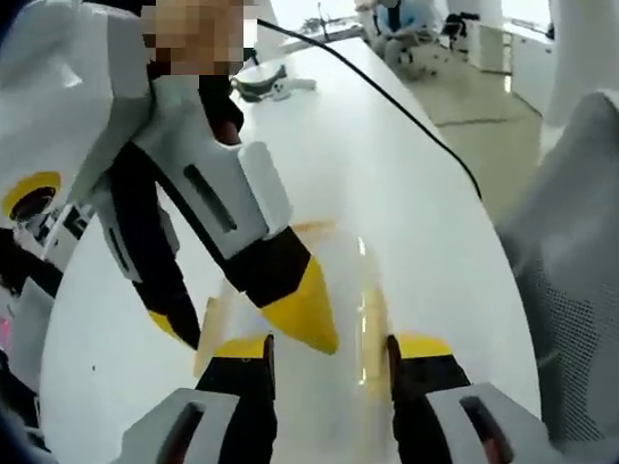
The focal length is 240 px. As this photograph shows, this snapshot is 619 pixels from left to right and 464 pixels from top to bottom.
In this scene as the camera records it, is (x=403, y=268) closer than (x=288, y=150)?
Yes

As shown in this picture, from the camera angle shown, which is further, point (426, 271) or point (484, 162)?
point (484, 162)

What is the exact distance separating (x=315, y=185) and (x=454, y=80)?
2.992 m

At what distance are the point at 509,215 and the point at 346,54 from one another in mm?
1012

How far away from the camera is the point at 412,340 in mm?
92

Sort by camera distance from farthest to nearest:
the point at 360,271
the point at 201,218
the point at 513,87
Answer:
the point at 513,87 → the point at 360,271 → the point at 201,218

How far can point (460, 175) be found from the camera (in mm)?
249

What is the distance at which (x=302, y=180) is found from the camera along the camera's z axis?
338mm

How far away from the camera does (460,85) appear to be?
6.363ft

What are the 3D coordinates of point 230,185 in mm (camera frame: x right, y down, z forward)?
(-25, -14, 72)

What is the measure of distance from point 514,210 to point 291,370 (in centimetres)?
25.9

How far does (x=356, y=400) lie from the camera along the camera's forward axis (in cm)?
15.2

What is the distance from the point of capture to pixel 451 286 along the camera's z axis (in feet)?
0.595

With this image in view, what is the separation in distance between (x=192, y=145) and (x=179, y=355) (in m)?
0.259

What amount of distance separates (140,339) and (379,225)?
353 mm

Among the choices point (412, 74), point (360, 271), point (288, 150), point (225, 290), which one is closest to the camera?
point (360, 271)

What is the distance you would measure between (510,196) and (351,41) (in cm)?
133.3

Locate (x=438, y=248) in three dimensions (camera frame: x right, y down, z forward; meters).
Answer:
(0.123, 0.017, 0.207)

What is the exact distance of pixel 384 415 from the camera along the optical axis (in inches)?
5.40

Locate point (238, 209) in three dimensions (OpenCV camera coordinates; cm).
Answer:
(-2.3, -0.7, 7.5)

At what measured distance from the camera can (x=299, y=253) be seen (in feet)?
0.298

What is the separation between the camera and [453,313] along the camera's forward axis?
0.167 m

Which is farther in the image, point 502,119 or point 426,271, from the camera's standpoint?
point 502,119
